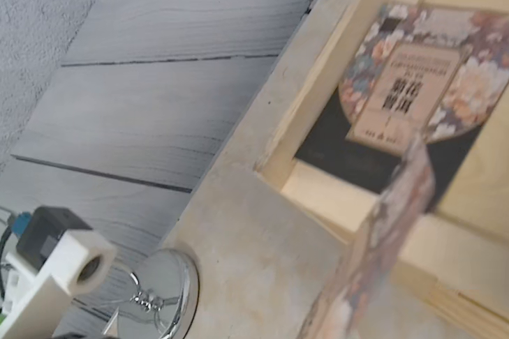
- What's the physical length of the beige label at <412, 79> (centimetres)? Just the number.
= 4.9
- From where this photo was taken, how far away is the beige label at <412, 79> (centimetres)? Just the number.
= 21.0
